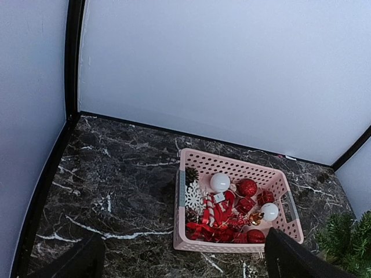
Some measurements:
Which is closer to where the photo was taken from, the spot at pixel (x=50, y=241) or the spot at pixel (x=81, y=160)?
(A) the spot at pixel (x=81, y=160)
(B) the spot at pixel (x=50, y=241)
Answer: B
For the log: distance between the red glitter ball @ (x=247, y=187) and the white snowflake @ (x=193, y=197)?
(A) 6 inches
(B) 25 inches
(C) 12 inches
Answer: A
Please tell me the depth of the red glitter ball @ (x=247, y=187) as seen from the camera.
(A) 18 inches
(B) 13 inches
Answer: A
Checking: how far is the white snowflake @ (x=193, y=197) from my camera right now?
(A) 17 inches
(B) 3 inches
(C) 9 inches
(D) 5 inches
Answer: A
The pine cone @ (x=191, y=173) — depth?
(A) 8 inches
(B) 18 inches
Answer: B
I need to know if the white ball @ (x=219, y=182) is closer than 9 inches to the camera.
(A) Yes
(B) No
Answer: B
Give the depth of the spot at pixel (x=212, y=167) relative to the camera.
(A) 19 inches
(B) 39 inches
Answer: A
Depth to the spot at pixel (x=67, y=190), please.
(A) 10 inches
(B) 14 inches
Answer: B
